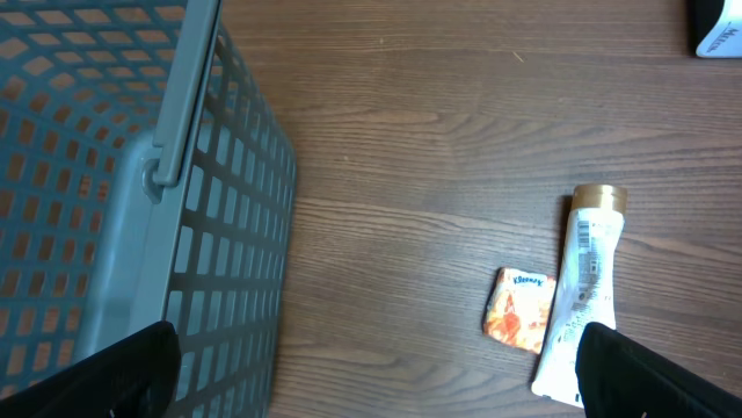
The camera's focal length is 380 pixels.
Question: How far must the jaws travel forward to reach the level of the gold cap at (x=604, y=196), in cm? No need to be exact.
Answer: About 26cm along the axis.

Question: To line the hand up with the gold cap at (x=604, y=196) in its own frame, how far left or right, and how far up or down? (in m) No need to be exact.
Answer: In the gripper's frame, pointing the fingers straight at the gold cap at (x=604, y=196) calls for a shift of 0.22m to the right and 0.07m down.

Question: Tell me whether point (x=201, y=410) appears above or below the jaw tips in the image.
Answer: In the image, point (x=201, y=410) is below the jaw tips.

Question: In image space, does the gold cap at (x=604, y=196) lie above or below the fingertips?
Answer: The gold cap at (x=604, y=196) appears above the fingertips in the picture.

